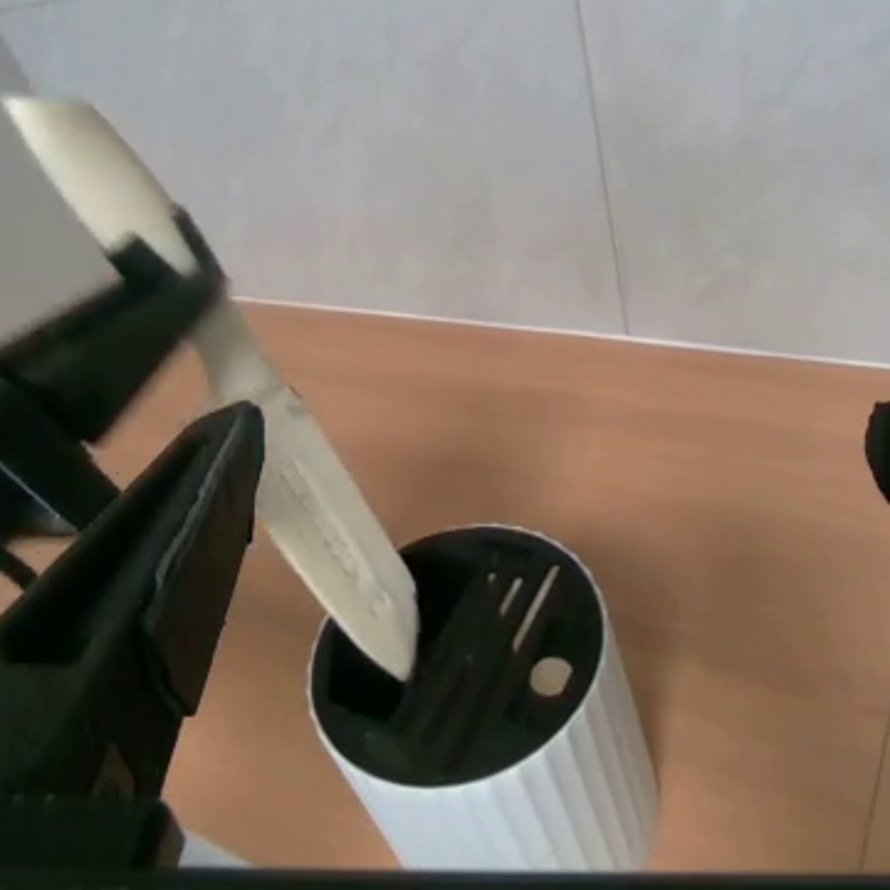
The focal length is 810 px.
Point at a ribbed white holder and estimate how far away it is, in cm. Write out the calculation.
Location: (555, 814)
Opposite edges: (382, 828), (641, 730)
Size in pixels = √((641 - 382)² + (828 - 730)²) = 277 px
Real size ≈ 13.4 cm
Depth = focal length × real size / size in pixels = 810 × 13.4 / 277 = 39.2 cm
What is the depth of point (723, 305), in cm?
79.3
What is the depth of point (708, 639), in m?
0.58
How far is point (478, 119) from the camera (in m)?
0.77
